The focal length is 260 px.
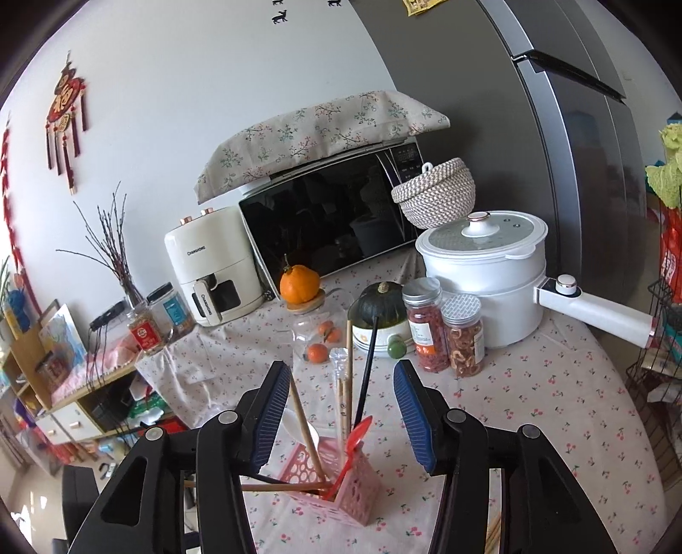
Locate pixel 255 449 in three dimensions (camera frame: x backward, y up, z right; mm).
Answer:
(-66, -44, -26)

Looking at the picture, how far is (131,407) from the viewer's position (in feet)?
2.29

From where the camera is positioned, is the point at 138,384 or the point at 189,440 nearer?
the point at 189,440

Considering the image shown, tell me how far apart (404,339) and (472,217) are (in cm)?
23.6

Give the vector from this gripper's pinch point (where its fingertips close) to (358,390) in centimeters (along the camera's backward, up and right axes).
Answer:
(-29.9, -11.8, 2.5)

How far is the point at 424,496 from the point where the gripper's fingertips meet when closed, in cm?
23.4

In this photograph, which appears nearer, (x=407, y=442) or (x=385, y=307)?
(x=407, y=442)

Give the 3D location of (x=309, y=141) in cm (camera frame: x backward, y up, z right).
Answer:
(-47.9, 33.4, -7.1)

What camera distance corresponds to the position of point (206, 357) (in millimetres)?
646

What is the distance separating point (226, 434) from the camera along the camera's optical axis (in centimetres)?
6.6

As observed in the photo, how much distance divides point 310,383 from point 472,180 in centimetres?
49.6

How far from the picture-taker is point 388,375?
0.44 metres

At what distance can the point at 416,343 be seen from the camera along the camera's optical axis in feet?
1.30

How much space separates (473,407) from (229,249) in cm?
62.9

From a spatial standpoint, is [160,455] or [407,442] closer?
[160,455]

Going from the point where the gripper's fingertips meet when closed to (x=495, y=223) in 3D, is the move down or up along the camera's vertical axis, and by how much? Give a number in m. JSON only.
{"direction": "up", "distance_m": 0.169}

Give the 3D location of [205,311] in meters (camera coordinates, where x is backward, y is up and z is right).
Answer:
(-0.579, -0.028, -0.337)

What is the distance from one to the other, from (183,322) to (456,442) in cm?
77.7

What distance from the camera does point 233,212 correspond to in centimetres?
62.6

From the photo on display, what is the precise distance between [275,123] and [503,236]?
1.612ft

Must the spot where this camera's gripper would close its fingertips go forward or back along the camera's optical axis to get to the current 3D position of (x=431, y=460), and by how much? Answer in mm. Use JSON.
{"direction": "back", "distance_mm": 65}

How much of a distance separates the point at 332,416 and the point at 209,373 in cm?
43.8

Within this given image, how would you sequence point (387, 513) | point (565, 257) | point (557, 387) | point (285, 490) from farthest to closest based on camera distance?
point (565, 257)
point (557, 387)
point (387, 513)
point (285, 490)

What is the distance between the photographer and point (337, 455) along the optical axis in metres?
0.25

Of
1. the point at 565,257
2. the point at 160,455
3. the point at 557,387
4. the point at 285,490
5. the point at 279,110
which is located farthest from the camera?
the point at 279,110

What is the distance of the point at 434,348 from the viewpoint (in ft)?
1.24

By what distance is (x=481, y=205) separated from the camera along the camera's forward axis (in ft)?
2.18
